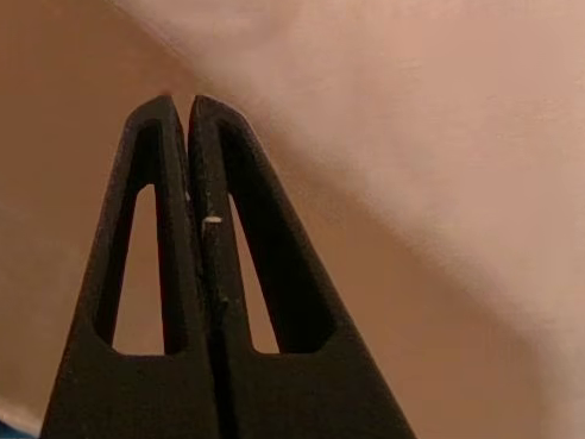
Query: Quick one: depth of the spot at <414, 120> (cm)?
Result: The spot at <414, 120> sits about 27.7 cm away.
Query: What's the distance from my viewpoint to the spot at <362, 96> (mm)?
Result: The camera is 271 mm from the spot at <362, 96>.
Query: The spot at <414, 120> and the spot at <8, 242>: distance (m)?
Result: About 0.157 m apart.
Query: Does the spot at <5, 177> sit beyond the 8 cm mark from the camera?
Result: Yes
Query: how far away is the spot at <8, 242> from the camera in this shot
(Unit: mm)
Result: About 168 mm from the camera.
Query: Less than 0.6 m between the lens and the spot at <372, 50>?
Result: Yes
